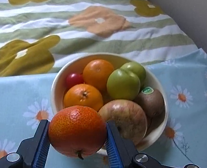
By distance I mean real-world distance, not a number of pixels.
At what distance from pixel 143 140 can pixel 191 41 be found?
28.71 inches

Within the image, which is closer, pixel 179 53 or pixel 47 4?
pixel 179 53

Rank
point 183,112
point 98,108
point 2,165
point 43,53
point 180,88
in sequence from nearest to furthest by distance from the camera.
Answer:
1. point 2,165
2. point 98,108
3. point 183,112
4. point 180,88
5. point 43,53

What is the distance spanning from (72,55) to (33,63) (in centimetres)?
14.3

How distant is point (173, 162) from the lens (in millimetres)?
265

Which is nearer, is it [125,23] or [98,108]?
[98,108]

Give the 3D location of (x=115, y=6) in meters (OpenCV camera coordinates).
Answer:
(0.082, -0.452, 0.951)

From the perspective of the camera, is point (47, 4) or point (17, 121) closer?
point (17, 121)

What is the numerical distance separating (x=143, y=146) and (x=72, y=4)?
840mm

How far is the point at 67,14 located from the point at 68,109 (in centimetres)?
80.2

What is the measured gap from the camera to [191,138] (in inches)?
11.82

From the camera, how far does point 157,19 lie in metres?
0.888

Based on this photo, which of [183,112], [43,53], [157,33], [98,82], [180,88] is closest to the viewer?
[98,82]

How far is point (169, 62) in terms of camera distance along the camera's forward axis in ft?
1.553

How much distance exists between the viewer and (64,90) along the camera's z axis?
301 mm

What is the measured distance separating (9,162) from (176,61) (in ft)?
1.592

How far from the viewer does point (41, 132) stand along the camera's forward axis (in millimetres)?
96

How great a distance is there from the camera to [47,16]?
76.6 cm

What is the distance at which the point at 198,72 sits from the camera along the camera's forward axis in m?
0.426

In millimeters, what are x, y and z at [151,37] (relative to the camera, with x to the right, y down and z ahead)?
(231, -216, 781)

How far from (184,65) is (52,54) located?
433 millimetres

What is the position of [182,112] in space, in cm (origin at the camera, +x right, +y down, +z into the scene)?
(16.4, 5.8, 33.5)

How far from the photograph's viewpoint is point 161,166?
7.4 centimetres
